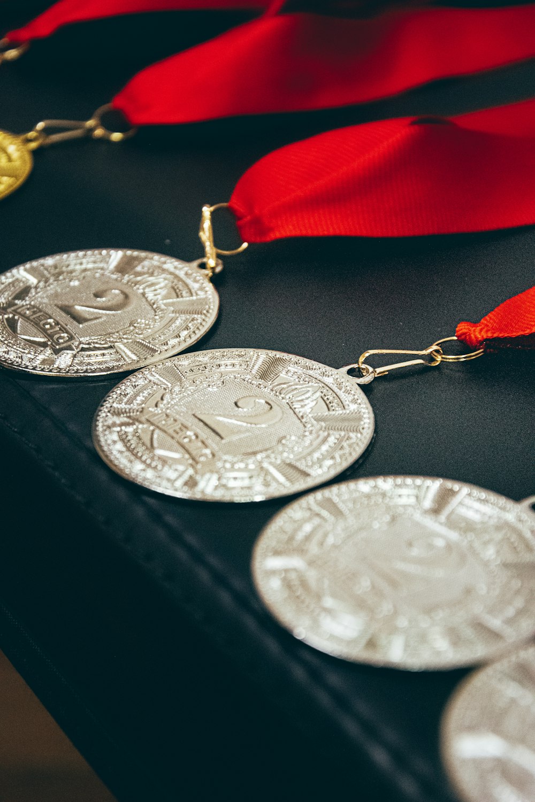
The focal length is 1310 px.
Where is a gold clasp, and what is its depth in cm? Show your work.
Position in the image: (428, 353)
Opposite edges: (340, 369), (481, 348)
Span in pixels = sqrt((481 - 340)^2 + (369 - 348)^2) = 143 px
Actual span ≈ 2.5 cm
Distance = focal length * actual span / span in pixels = 1310 * 2.5 / 143 = 22.9 cm
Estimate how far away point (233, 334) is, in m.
0.24
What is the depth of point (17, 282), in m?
0.24
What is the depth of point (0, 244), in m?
0.27
